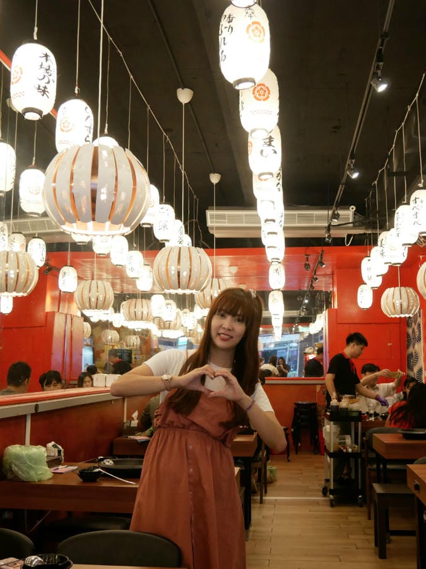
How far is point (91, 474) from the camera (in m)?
3.175
